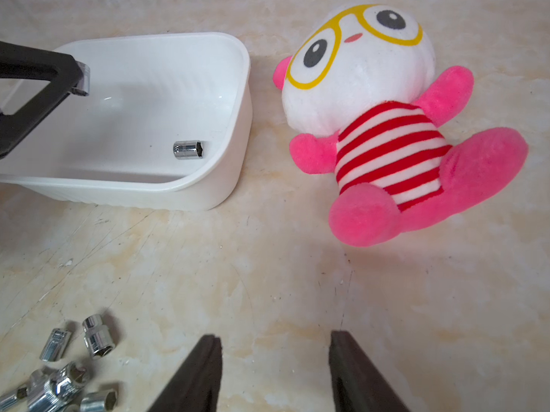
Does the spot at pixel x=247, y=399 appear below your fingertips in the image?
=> Yes.
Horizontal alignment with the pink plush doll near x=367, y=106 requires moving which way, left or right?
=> I'd say right.
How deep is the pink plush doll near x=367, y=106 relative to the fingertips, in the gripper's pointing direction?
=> 12.5 cm from the fingertips.
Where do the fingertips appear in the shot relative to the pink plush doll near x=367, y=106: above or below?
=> The fingertips appear below the pink plush doll near x=367, y=106 in the shot.
